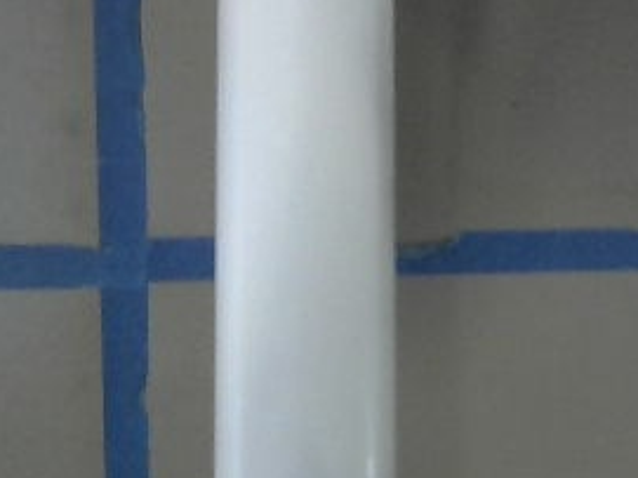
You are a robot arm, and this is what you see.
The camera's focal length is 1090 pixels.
the spot at (231, 128) observed depth:
15 cm
3D dist the spot at (625, 434) to the spot at (1, 135):
16 cm
the spot at (453, 297) camera distance:
24 cm
the spot at (168, 361) depth estimate:
23 cm
the spot at (413, 74) depth from viewpoint:
22 cm
